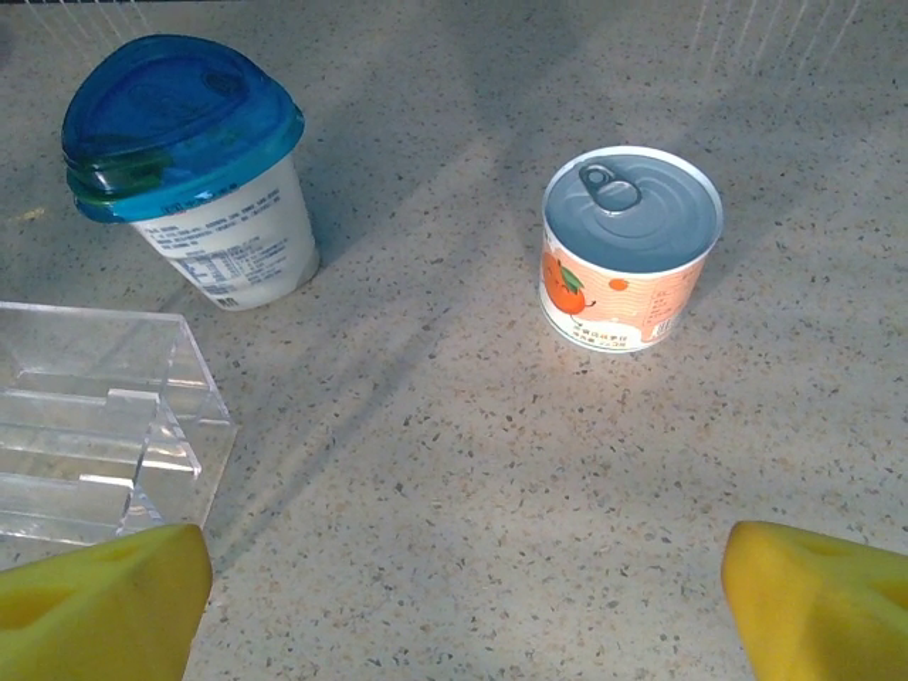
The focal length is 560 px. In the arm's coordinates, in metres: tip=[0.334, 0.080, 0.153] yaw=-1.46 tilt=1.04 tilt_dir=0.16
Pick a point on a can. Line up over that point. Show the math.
Can: pixel (632, 216)
Going straight down, the gripper lands at: (493, 640)
Offset right in the image: about 0.066 m
Offset up in the image: about 0.153 m
Image right, in the arm's axes = (cos(yaw), sin(yaw)) = (cos(-1.46), sin(-1.46)) = (0.111, -0.994)
Image up, in the arm's axes = (-sin(yaw), cos(yaw)) = (0.994, 0.111)
Move = offset right * image right + offset up * image up = 0.066 * (0.111, -0.994) + 0.153 * (0.994, 0.111) = (0.159, -0.049) m
Target = tip + move = (0.334, 0.080) + (0.159, -0.049) = (0.493, 0.031) m
Length of the move = sqrt(0.159^2 + (-0.049)^2) = 0.166 m
Already lined up (within 0.02 m)? 0.166 >= 0.02, so no
